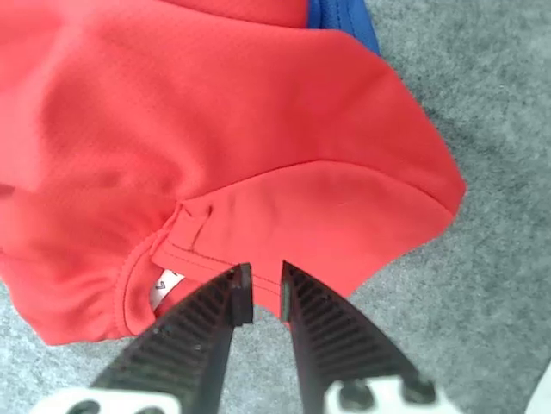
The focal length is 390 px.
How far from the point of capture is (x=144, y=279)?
0.167 m

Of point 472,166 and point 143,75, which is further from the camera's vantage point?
point 472,166

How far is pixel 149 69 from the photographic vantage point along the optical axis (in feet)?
0.331

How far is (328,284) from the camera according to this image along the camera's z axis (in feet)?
0.644

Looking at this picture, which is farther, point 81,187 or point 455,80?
point 455,80

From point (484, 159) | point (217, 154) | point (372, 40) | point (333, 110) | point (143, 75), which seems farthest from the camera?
point (484, 159)

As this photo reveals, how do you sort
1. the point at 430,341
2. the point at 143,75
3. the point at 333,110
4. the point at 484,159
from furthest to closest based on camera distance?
the point at 430,341
the point at 484,159
the point at 333,110
the point at 143,75

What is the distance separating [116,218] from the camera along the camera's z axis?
0.450ft

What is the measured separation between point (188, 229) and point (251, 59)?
0.064 m

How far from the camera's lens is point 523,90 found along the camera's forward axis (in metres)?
0.180

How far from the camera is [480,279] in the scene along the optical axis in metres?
0.205

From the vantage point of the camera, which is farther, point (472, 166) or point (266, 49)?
point (472, 166)

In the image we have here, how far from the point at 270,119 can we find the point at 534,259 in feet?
0.539

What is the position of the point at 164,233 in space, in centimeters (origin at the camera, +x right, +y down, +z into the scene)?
(-4.1, 0.9, 14.4)

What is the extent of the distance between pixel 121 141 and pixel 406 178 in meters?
0.120

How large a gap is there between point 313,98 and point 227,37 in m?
0.041

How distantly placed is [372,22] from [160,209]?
0.122 meters

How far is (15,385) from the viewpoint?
0.224 metres

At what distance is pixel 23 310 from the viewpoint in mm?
165

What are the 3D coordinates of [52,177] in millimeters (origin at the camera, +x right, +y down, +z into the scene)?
(-58, -8, 101)

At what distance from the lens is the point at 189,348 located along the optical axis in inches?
3.50

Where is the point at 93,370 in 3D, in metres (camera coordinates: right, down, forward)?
(-0.103, 0.091, 0.221)
